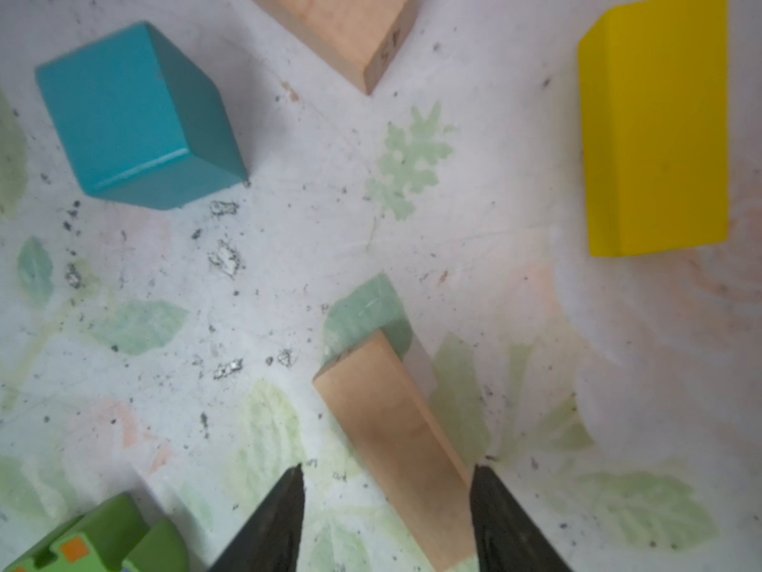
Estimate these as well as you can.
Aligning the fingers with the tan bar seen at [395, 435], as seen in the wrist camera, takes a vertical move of 0.7 centimetres up.
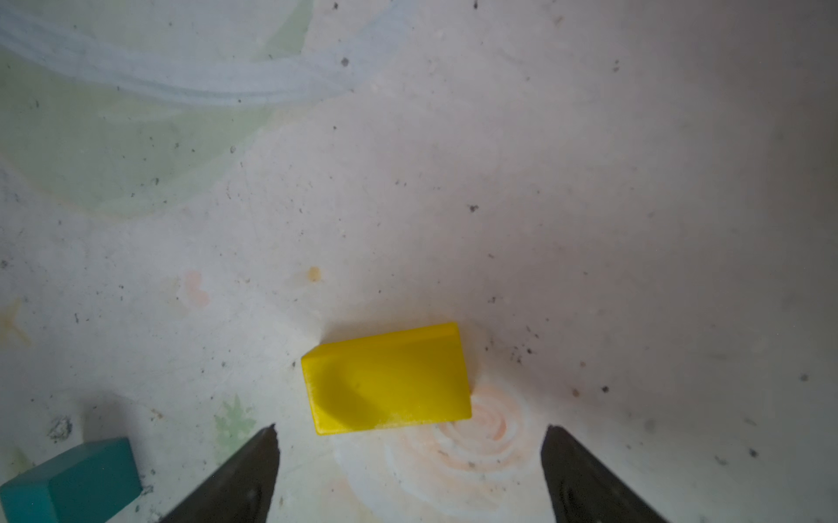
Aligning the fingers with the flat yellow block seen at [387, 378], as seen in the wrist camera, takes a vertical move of 0.9 centimetres up.
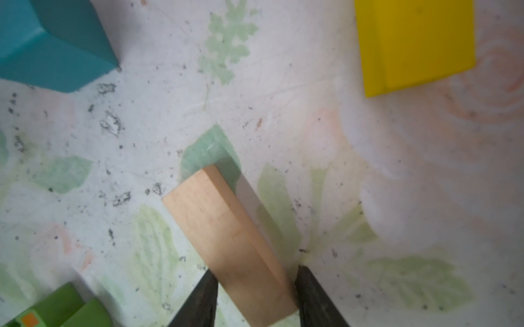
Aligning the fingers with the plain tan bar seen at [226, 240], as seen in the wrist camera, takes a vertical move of 2.6 centimetres up.
